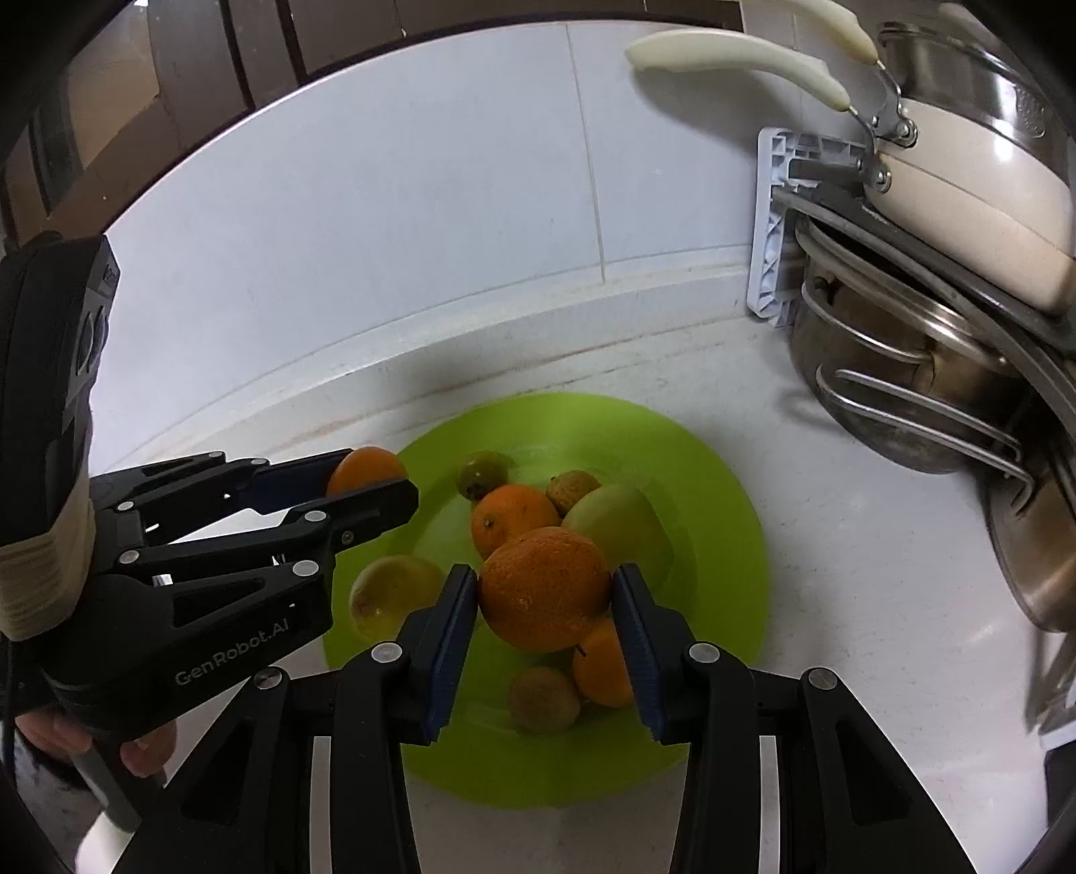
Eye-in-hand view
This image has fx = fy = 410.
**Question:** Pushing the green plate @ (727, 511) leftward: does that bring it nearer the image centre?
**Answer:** yes

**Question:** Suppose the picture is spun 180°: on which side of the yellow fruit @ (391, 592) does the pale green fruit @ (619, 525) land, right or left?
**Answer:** left

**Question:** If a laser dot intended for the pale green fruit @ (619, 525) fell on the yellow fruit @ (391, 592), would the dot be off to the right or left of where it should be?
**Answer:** left

